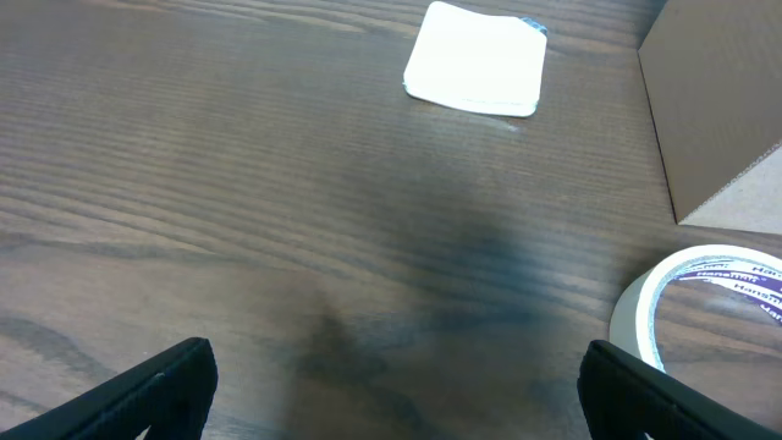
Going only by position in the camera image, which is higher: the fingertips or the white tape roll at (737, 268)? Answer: In the camera image, the white tape roll at (737, 268) appears higher than the fingertips.
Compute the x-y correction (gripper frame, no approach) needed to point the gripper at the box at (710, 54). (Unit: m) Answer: Aligning the claw with the box at (710, 54) in gripper coordinates takes 0.151 metres right and 0.061 metres up.
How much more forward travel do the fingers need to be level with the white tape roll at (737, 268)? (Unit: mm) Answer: 73 millimetres more.
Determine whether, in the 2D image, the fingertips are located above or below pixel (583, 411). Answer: The fingertips appear above pixel (583, 411) in the 2D image.
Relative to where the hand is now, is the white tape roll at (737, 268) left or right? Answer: Should be right.
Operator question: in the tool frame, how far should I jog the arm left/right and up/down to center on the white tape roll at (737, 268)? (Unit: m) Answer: Move the gripper 0.149 metres right and 0.021 metres down.
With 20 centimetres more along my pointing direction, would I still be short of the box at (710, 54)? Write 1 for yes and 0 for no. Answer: 0
